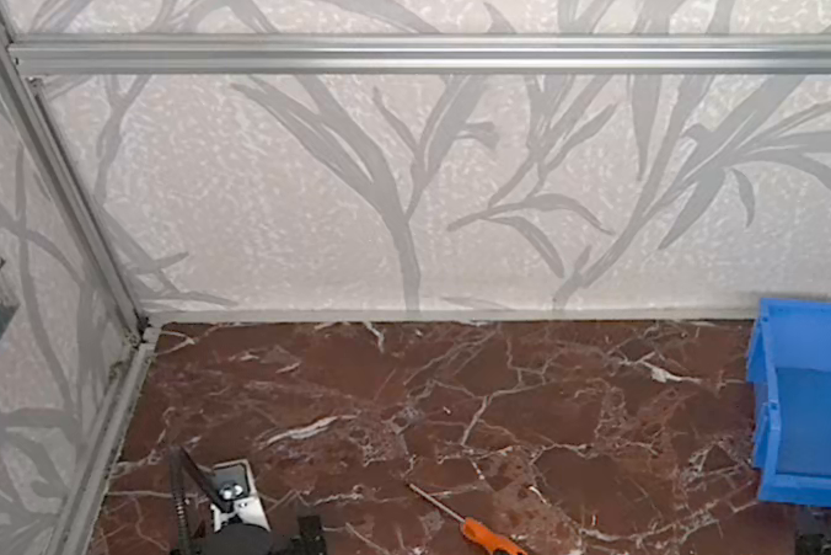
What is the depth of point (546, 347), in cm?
120.7
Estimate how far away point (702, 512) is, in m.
1.04
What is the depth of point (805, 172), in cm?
111.4
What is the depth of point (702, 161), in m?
1.10
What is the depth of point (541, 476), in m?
1.07
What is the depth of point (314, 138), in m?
1.06
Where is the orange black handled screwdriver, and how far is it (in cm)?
(502, 549), 98.1 cm
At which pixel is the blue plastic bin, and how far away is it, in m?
(826, 393), 1.148 m
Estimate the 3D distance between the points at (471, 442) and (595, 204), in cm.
33.8
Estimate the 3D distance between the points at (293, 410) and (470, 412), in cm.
22.5
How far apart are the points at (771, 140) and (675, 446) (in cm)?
38.1
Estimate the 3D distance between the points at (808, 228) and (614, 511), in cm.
46.2
